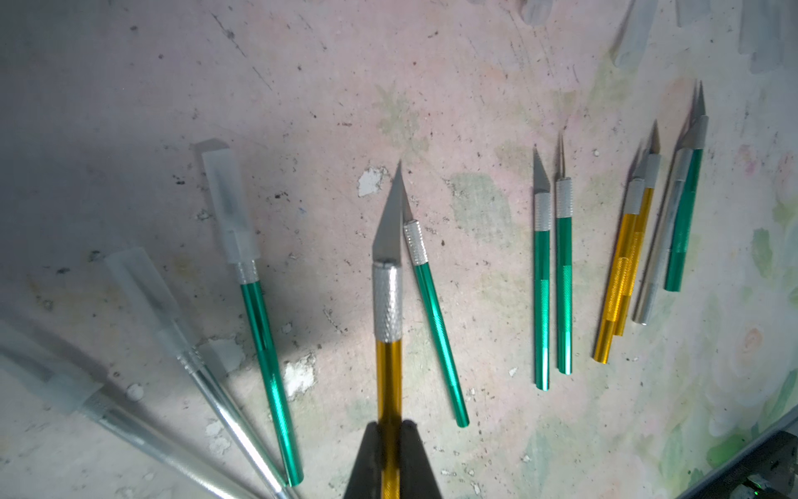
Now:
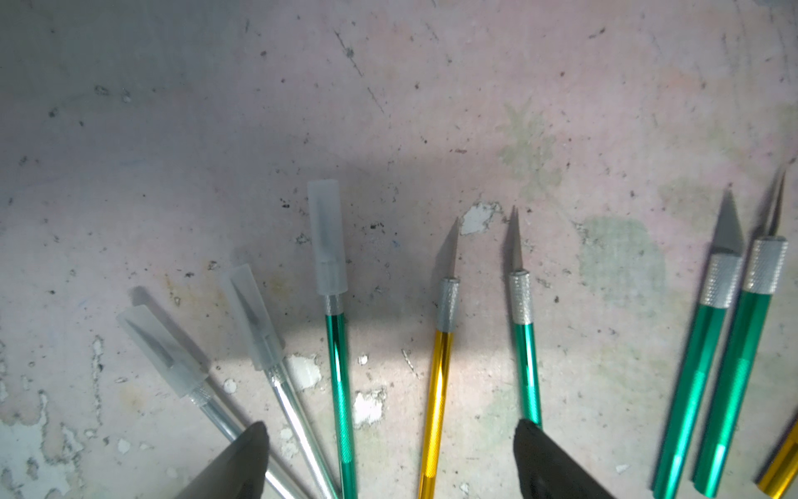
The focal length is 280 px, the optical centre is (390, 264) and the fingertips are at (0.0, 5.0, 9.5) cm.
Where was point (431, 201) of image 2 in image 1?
[328, 169]
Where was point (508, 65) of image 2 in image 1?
[373, 54]
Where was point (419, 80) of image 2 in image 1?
[301, 62]
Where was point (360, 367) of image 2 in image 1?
[285, 336]
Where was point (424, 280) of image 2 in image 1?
[334, 241]
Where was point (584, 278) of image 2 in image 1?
[459, 223]
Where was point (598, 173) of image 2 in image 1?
[453, 139]
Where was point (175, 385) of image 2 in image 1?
[57, 401]
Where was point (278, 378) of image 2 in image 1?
[196, 363]
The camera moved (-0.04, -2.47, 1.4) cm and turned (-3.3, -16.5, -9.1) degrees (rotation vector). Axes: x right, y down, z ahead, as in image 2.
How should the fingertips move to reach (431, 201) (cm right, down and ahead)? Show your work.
In image 1: (328, 169)
Lens distortion: small
With the camera's turn undone = (328, 169) rotated by (3.3, 16.5, 9.1) degrees = (426, 150)
Disparity in y = 150 - 201 = -51 px
Pixels from centre = 150 - 264 = -114 px
Depth = (focal length * move down - pixels from centre * move ahead) / disparity = (280 * (-2.47) - (-114) * 1.4) / (-51) = (-691.6 - (-159.6)) / (-51) = -532 / (-51) = 10.4 cm
Right of the camera = (x - centre x) * depth / focal length = (431 - 390) * 10.4 / 280 = 1.5 cm
Down from the camera = (y - centre y) * depth / focal length = (201 - 264) * 10.4 / 280 = -2.3 cm
From the fingertips = (right, down, depth) - fingertips = (1.5, -2.3, 10.4) - (0.0, 5.0, 9.5) = (1.5, -7.3, 0.9) cm
Between the fingers? no
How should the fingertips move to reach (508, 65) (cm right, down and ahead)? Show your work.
In image 1: (373, 54)
Lens distortion: small, but non-square pixels can throw off triangulation
Estimated depth: about 9.9 cm
Right of the camera: about 4.2 cm
Down from the camera: about -6.6 cm
From the fingertips = (right, down, depth) - fingertips = (4.2, -6.6, 9.9) - (0.0, 5.0, 9.5) = (4.2, -11.6, 0.4) cm
Between the fingers? no
